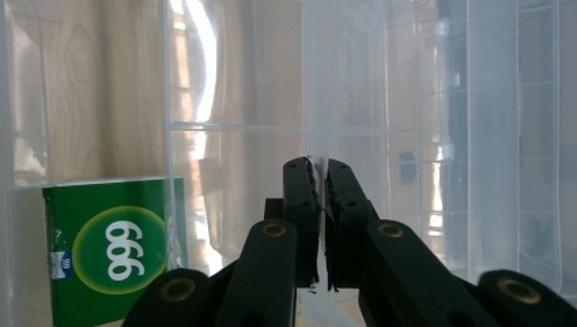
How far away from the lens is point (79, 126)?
23.4cm

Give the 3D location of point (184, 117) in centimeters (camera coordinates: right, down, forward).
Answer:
(-9.3, -4.1, 26.5)

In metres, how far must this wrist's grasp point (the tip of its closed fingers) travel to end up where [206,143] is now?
0.179

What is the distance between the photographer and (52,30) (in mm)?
225

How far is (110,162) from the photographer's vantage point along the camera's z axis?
0.804 feet

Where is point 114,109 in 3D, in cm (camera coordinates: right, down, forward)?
(-14.5, -4.5, 24.6)

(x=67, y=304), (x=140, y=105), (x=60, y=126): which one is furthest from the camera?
(x=140, y=105)

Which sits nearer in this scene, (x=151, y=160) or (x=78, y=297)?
(x=78, y=297)

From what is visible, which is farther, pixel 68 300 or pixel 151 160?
pixel 151 160

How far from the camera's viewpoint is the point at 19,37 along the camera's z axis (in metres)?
0.216

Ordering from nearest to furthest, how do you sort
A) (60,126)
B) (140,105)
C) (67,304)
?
(67,304)
(60,126)
(140,105)

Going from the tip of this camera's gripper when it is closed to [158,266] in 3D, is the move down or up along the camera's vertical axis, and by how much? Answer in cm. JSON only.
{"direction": "down", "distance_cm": 6.1}

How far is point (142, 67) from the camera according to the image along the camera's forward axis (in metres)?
0.256

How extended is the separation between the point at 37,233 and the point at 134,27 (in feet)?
0.595

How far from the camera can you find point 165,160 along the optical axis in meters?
0.262

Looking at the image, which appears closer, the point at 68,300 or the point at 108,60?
the point at 68,300

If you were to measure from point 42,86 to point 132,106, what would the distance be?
0.061 metres

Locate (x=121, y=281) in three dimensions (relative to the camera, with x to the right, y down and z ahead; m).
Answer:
(-0.102, 0.072, 0.180)

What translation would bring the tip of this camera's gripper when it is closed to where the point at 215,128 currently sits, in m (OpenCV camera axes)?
(-0.075, -0.038, 0.159)

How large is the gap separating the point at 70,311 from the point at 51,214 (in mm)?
56

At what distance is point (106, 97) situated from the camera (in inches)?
9.57

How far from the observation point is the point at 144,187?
0.189 meters

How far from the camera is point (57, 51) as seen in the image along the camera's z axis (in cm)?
22.7

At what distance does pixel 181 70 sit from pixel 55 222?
6.22 inches

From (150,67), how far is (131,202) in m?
0.134

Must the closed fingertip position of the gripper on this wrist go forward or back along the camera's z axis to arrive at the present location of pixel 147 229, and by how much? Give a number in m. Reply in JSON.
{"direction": "forward", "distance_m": 0.076}

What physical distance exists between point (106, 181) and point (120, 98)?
102 millimetres
